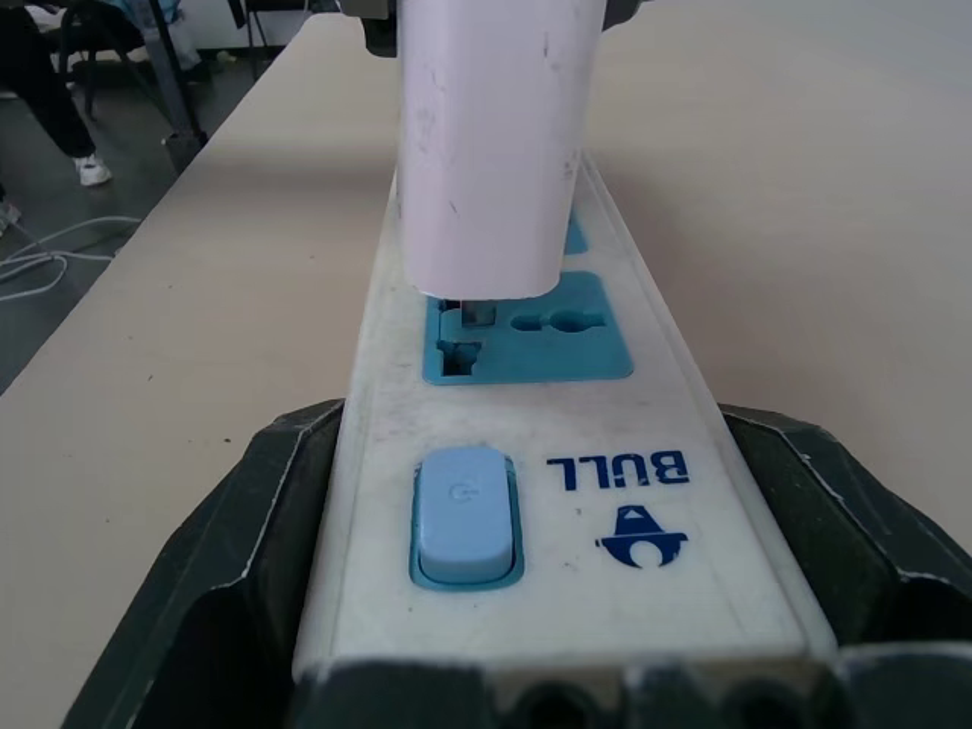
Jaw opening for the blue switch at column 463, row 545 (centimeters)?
Around 1.2 cm, I'd say.
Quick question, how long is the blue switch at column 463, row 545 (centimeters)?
Roughly 1.7 cm at its longest.
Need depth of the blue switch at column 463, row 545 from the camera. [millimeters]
It's roughly 67 mm from the lens.
